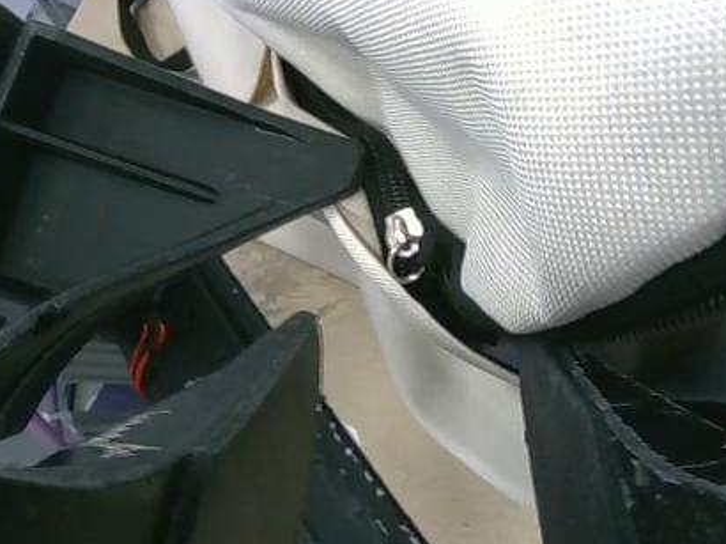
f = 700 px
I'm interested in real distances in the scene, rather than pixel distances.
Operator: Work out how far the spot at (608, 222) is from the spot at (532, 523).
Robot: 7.4 inches
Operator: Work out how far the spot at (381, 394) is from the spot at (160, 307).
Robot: 5.8 inches
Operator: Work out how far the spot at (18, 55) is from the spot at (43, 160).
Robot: 0.9 inches
